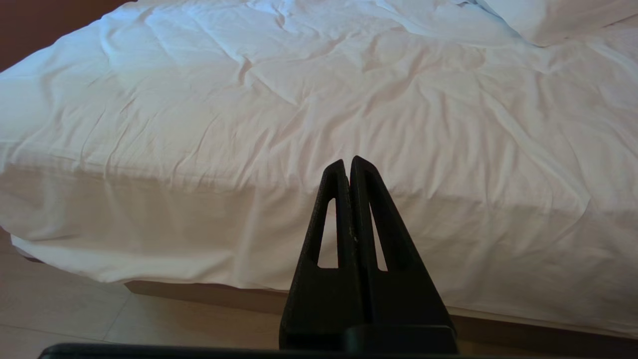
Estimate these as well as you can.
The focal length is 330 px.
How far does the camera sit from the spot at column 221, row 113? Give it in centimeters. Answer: The camera is 49.8 cm from the spot at column 221, row 113.
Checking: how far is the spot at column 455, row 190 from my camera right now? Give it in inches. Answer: Maybe 15.8 in.
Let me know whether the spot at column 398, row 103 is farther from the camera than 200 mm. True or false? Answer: True.
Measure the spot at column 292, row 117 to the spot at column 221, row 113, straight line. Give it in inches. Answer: Straight line: 4.4 in.
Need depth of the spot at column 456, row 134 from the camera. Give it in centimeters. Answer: It's about 44.0 cm away.
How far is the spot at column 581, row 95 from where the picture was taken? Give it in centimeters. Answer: I'd say 50.0 cm.
